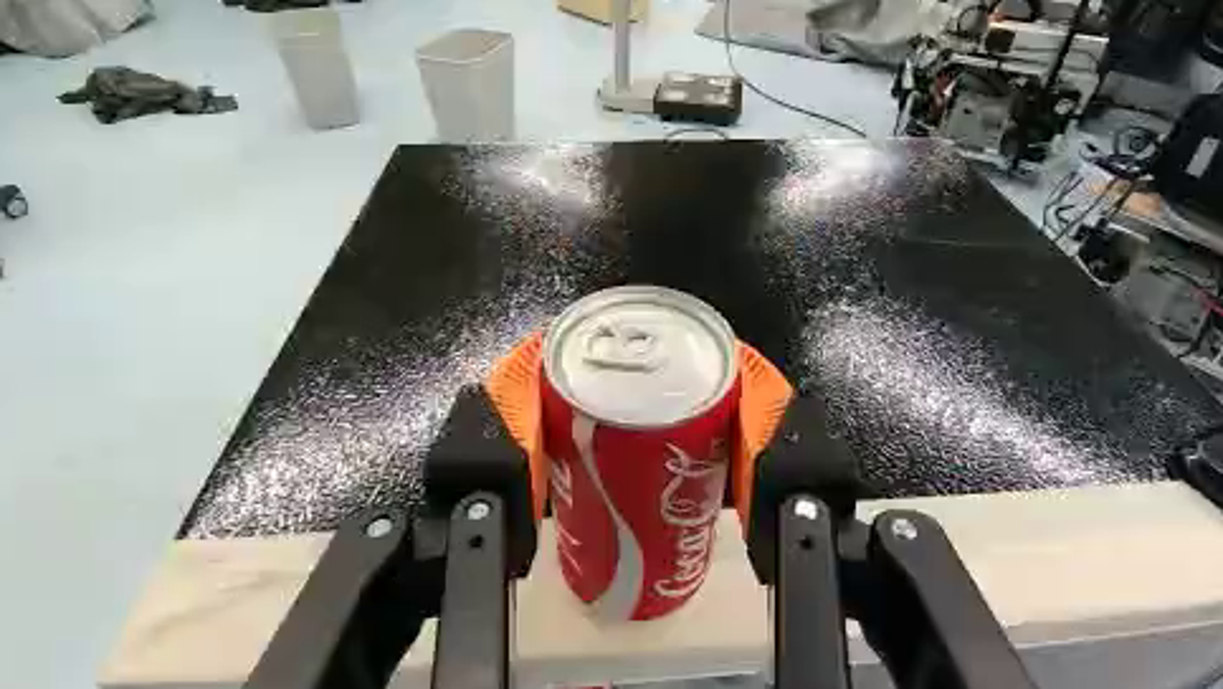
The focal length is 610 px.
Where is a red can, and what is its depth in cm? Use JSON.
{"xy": [641, 360], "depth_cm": 17.1}
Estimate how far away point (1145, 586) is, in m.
0.22
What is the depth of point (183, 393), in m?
1.29
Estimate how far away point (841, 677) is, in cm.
9.5
